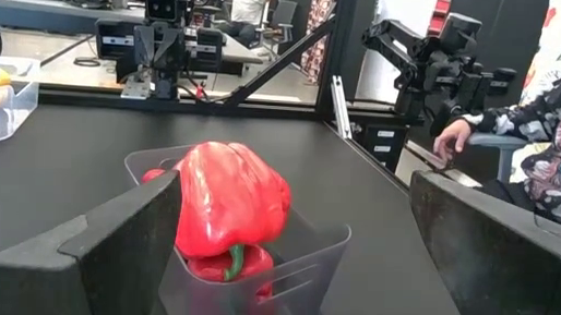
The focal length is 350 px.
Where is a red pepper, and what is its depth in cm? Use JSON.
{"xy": [235, 207], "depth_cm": 22.9}
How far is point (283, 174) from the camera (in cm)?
54.8
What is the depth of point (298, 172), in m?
0.560
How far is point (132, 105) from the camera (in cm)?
71.5
